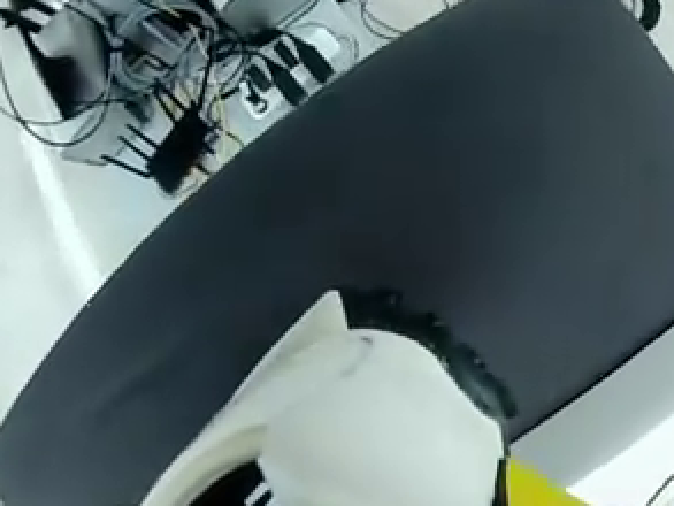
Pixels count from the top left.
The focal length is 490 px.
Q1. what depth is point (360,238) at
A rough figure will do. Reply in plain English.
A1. Its depth is about 47 cm.

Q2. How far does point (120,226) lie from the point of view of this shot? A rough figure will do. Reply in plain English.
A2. 141 cm or so.

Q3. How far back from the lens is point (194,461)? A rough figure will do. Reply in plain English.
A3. Depth: 9 cm.

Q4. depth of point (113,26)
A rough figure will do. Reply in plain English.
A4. I'd say 102 cm.

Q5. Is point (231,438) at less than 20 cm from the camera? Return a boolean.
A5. True

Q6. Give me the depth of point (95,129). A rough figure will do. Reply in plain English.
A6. 107 cm or so.

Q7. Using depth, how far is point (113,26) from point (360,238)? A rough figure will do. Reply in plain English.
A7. Approximately 97 cm.

